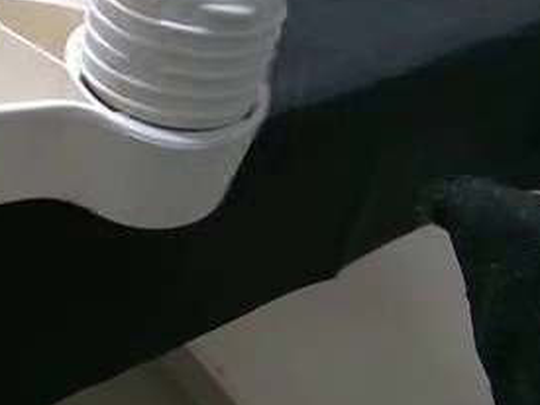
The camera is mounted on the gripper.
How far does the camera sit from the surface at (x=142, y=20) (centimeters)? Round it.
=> around 20 centimeters
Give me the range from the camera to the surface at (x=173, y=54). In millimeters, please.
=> around 206 millimeters
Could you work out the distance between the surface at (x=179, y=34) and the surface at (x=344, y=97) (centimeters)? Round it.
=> around 13 centimeters
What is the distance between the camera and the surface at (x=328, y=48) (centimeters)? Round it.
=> around 34 centimeters
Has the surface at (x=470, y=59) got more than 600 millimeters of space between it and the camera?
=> no
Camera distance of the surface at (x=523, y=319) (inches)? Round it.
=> around 4 inches
